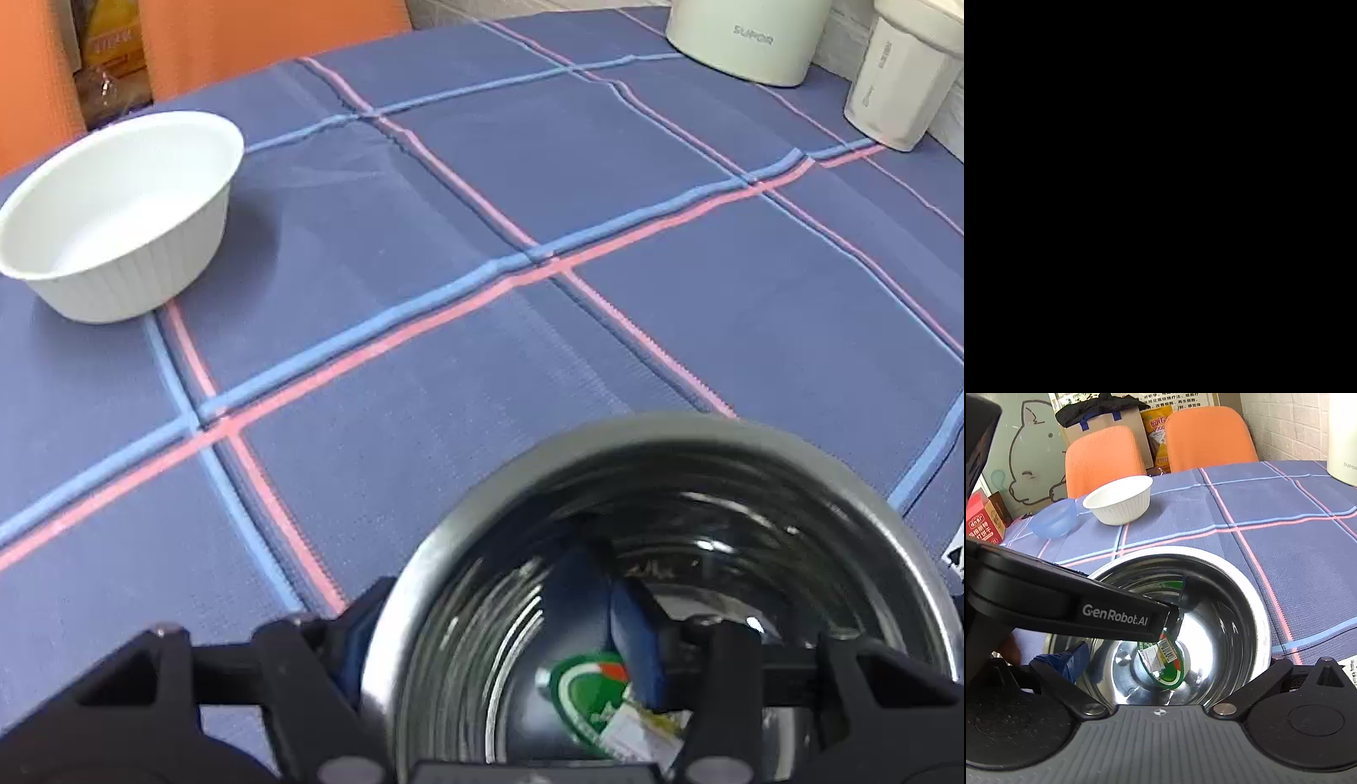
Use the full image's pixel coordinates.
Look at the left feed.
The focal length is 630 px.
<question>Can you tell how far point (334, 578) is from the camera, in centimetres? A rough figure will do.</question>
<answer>Roughly 17 centimetres.</answer>
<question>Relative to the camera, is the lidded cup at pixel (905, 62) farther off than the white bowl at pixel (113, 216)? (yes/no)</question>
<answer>Yes.</answer>
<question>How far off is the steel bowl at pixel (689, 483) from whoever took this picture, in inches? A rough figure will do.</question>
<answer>Roughly 6 inches.</answer>
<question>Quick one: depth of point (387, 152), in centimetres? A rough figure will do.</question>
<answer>Roughly 31 centimetres.</answer>
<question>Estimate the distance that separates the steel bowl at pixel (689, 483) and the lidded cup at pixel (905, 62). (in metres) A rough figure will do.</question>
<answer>Roughly 0.43 metres.</answer>
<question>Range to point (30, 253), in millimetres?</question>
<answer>Roughly 211 millimetres.</answer>
